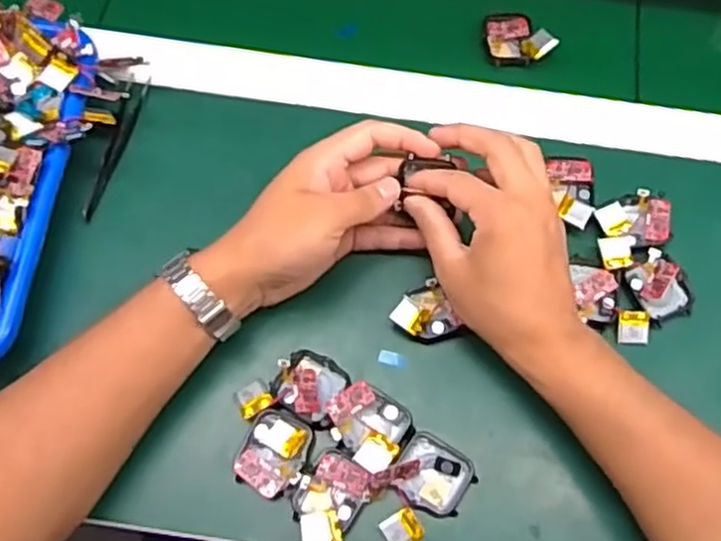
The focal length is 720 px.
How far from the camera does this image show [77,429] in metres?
0.397

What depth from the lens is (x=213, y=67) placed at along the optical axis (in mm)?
568

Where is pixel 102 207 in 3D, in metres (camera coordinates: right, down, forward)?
(-0.172, -0.042, 0.502)

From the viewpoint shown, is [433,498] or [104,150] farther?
[104,150]

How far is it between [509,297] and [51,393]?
0.249 meters

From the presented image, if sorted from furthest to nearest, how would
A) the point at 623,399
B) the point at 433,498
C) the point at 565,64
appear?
the point at 565,64, the point at 433,498, the point at 623,399

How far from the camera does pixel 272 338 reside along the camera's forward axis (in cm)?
45.7

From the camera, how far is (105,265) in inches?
19.75

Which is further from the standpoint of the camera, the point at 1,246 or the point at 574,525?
the point at 1,246

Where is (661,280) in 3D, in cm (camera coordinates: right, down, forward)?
(19.3, 0.6, 44.7)

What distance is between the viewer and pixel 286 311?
0.462 metres

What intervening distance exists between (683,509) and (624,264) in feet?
0.521

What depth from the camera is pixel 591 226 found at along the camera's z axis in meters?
0.469

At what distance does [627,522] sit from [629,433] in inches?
2.54

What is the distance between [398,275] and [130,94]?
0.756 ft

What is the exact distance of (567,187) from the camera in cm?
48.0

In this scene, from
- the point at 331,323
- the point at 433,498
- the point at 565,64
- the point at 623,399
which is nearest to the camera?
the point at 623,399

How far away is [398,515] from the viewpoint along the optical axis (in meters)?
0.410

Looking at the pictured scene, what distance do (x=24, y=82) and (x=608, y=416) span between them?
0.417 m

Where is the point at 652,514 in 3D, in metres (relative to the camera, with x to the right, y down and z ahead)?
(0.153, 0.128, 0.364)

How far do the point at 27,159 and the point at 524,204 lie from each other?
0.307 meters

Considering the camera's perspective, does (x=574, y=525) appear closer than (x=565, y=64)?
Yes

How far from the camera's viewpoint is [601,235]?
46.4 centimetres
